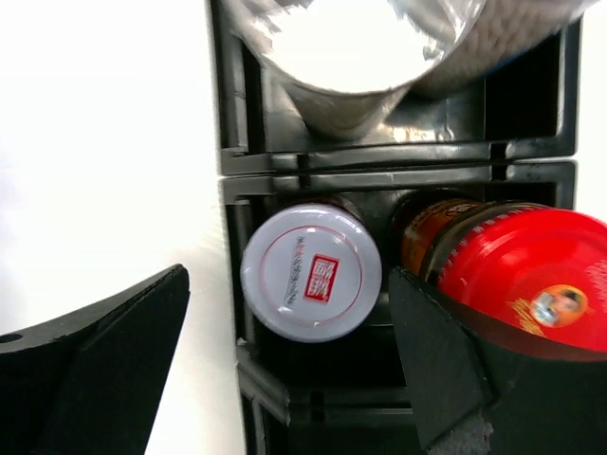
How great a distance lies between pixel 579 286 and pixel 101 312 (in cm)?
14.0

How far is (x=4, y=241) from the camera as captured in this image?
0.279 metres

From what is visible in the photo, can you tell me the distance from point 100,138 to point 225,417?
228 mm

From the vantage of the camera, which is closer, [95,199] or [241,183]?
[241,183]

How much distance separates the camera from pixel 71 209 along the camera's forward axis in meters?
0.271

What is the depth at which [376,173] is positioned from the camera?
17.4cm

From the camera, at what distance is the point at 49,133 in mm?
263

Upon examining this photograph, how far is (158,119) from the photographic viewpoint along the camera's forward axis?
25.6 centimetres

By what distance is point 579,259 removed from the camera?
0.374ft

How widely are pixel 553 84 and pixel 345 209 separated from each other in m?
0.108

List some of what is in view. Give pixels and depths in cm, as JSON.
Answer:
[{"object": "black tray", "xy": [275, 173], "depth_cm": 18.0}, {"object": "red-capped brown jar", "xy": [531, 280], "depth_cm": 11.6}, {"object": "white-and-red-lidded jar", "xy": [311, 273], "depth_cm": 16.1}]

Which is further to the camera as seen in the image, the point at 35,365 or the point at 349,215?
the point at 349,215

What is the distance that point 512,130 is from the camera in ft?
0.651

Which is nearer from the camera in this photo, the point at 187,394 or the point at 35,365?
the point at 35,365

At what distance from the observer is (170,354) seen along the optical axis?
129 millimetres

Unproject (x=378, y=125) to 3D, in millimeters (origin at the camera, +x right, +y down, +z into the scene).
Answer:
(49, -70, 242)

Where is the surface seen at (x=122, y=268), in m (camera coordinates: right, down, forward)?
(-0.135, 0.026, 0.275)

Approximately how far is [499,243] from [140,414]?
0.120 meters
